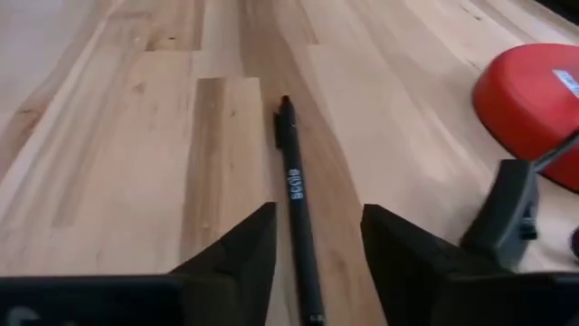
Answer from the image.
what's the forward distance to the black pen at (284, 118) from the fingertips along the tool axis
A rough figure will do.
9 centimetres from the fingertips.
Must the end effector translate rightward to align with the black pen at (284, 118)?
no
